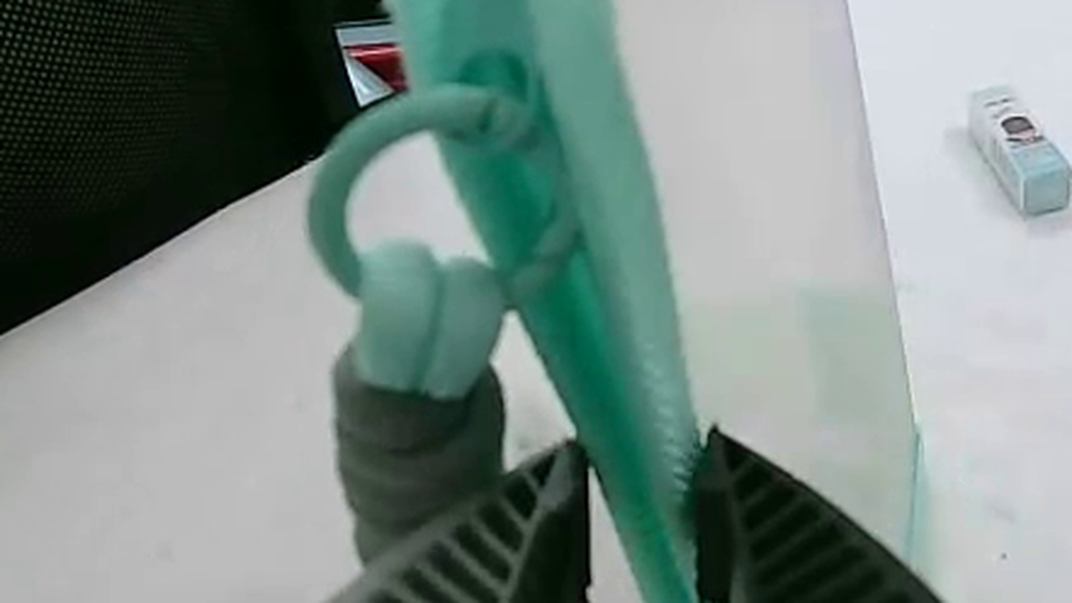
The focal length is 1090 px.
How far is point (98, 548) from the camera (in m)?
0.34
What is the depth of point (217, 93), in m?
0.61
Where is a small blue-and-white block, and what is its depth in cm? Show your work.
Location: (1017, 149)
Edge pixels: (991, 169), (1043, 134)
Apparent span = √((1043 − 991)² + (169 − 134)²) = 63 px
Physical span ≈ 2.1 cm
Distance = focal length × physical span / apparent span = 1090 × 2.1 / 63 = 36.3 cm
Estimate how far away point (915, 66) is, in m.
0.46
